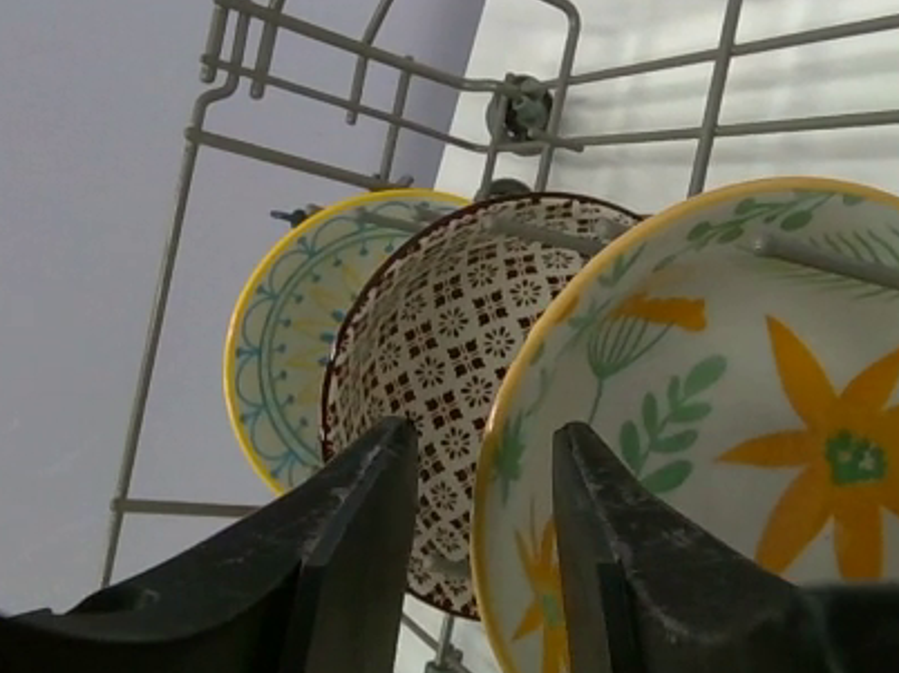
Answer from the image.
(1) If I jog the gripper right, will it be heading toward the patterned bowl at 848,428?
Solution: yes
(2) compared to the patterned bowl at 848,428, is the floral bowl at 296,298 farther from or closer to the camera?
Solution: farther
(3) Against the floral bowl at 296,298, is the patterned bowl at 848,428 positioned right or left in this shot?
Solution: right
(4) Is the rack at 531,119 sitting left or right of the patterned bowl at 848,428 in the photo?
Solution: left
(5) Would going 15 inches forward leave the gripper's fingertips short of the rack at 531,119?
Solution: no
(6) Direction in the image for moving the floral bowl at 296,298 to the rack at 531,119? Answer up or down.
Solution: up
